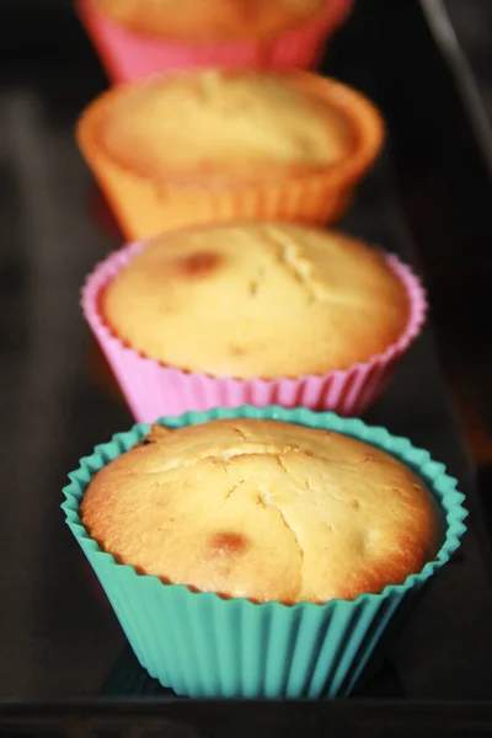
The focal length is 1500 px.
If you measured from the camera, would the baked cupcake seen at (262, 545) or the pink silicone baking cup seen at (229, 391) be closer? I'd say the baked cupcake.
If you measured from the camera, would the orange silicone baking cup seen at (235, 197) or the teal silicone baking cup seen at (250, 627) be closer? I'd say the teal silicone baking cup.
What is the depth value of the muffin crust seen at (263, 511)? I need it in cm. 25.1 cm.
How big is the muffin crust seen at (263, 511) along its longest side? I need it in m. around 0.060 m
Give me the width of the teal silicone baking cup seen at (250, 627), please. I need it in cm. Probably around 5.8 cm.
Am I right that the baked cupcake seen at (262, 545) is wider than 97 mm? no
